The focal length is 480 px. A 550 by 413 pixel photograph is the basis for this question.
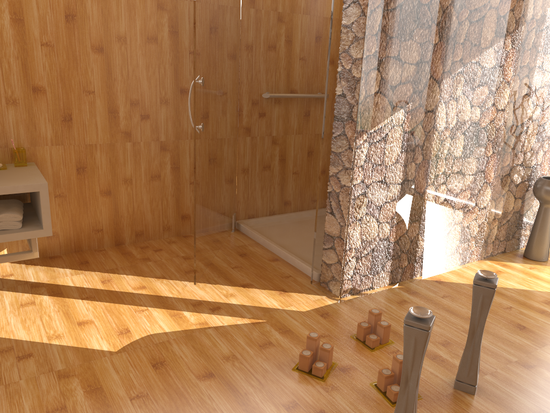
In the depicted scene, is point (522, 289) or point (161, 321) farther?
point (522, 289)

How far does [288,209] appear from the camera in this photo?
370 centimetres

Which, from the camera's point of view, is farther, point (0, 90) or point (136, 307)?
point (0, 90)

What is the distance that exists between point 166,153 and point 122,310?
113 centimetres

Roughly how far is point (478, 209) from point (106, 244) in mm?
2305

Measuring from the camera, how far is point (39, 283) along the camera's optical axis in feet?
8.20

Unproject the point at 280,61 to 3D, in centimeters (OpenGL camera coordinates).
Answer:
(4, 101, -331)

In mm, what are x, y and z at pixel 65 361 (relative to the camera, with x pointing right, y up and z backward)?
(-825, -609, -1879)

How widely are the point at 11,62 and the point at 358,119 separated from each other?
1.80 metres

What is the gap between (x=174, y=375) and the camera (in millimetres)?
1826

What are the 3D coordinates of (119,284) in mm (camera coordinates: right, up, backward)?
(-824, -414, -2525)

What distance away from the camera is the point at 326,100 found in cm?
235

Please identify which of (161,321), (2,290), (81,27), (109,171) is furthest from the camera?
(109,171)

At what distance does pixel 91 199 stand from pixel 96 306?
82 cm

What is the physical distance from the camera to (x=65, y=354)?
75.6 inches

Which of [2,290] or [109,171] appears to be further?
[109,171]

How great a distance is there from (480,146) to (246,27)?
5.36 ft

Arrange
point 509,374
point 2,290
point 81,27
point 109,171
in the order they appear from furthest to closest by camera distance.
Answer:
point 109,171
point 81,27
point 2,290
point 509,374

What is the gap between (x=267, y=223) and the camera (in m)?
3.54

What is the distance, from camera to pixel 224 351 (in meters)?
1.99

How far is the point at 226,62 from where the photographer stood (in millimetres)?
2759

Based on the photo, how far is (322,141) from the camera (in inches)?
94.8

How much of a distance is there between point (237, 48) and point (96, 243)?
150 centimetres
